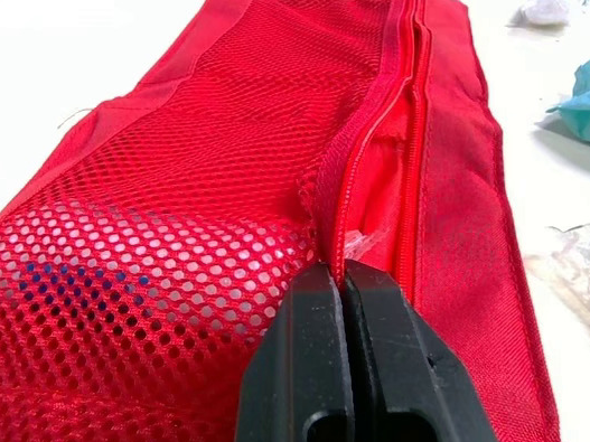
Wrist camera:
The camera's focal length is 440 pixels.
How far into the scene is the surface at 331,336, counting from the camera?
Measured from the camera, the surface at 331,336 is 6.4 cm away.
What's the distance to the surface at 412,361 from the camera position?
The surface at 412,361 lies at roughly 6.0 cm from the camera.
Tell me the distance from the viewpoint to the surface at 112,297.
Relative to the camera, the surface at 112,297 sits at a depth of 10.5 cm.
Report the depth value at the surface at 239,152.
The surface at 239,152 lies at roughly 14.2 cm from the camera.
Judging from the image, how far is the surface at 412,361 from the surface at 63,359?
The 3D distance between the surface at 412,361 and the surface at 63,359 comes to 8.1 cm.
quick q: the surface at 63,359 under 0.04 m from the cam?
nope
